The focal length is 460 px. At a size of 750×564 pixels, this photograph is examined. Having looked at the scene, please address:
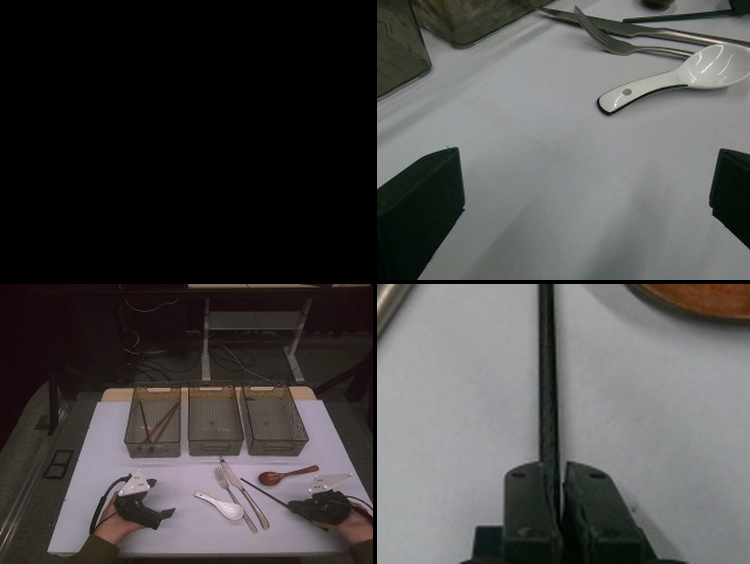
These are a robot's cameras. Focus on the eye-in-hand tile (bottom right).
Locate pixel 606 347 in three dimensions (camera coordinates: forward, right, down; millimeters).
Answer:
(136, 11, -21)

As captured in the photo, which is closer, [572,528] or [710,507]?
[572,528]

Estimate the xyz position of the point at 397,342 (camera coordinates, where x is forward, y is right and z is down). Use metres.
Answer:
(0.136, -0.050, -0.024)

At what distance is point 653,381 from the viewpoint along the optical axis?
13.2 cm

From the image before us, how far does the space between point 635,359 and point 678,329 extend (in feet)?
0.05

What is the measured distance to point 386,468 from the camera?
11.8cm

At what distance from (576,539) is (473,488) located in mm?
43

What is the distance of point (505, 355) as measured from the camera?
0.13m

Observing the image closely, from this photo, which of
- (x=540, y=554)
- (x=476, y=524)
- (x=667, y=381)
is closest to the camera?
(x=540, y=554)

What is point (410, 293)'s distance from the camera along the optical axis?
14.4cm

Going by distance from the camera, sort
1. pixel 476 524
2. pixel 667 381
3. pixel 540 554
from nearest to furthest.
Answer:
1. pixel 540 554
2. pixel 476 524
3. pixel 667 381

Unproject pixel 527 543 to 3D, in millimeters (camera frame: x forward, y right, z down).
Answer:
(73, -6, 19)

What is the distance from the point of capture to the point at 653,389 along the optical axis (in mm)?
130

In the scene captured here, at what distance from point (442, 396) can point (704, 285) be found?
79 mm

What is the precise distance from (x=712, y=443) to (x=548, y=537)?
6.5 cm

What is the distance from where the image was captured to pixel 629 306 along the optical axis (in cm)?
14.3

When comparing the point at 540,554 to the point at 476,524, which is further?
the point at 476,524

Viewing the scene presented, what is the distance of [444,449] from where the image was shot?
121mm

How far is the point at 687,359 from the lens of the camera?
0.14 metres

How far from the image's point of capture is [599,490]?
8.8cm

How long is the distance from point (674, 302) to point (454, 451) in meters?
0.07

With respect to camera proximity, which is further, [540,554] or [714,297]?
[714,297]

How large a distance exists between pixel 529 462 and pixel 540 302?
0.175ft
